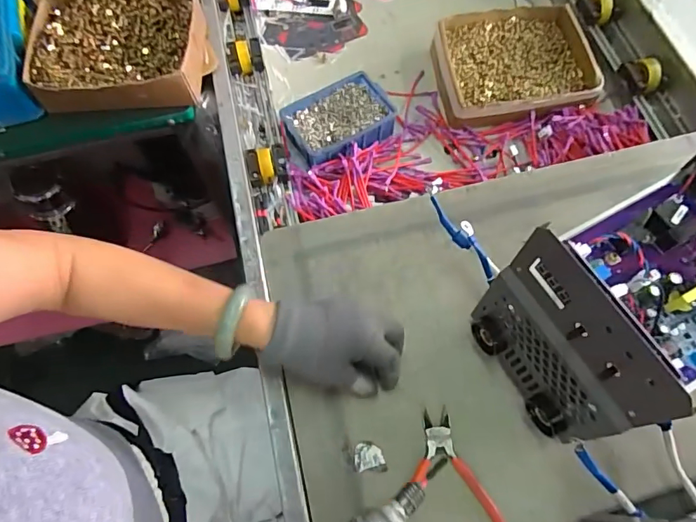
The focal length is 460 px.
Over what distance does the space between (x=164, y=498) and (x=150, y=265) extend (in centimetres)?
22.9

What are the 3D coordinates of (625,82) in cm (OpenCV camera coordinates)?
(40.5, -25.8, 68.8)

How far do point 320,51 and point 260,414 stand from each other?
1.935 feet

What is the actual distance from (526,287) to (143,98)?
20.73 inches

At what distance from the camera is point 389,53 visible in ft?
2.558

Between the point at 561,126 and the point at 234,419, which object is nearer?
the point at 234,419

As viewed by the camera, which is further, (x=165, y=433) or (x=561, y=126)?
(x=561, y=126)

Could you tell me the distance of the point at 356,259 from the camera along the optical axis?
530 mm

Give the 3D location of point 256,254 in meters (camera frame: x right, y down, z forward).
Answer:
(-0.107, -0.007, 0.538)

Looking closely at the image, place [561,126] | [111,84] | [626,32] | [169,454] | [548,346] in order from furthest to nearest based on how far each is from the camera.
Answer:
[626,32] > [561,126] > [111,84] > [169,454] > [548,346]

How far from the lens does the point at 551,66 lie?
724mm

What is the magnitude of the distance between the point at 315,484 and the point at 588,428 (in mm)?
244

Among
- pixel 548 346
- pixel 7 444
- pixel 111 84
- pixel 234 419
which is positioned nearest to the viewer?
pixel 7 444

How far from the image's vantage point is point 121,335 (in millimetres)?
1192

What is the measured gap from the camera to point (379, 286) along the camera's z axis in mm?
513

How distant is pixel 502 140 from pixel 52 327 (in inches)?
34.50

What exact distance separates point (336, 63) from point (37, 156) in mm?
480

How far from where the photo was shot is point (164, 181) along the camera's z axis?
0.889 metres

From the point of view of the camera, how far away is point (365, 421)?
1.497ft

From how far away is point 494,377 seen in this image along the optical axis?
0.470 metres

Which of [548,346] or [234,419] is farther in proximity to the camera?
[234,419]

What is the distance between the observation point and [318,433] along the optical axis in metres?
0.449

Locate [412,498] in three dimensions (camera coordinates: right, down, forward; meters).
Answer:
(0.052, 0.191, 0.361)
